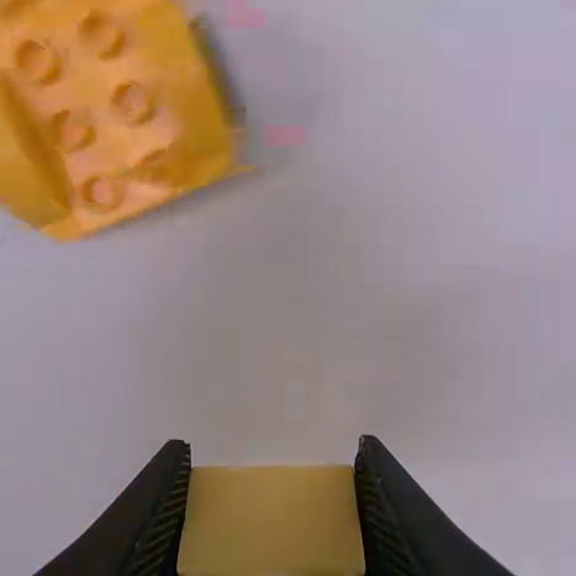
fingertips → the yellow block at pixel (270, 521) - 1.3 centimeters
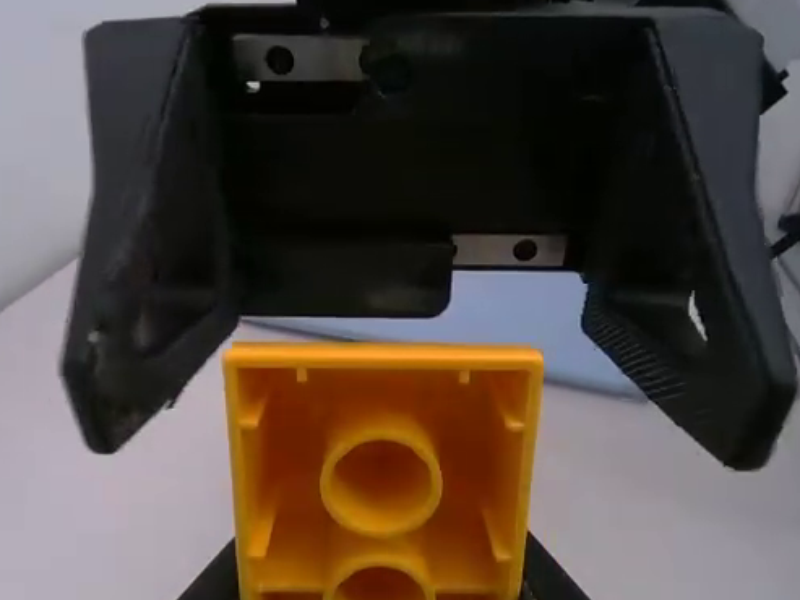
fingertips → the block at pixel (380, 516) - 3.0 centimeters
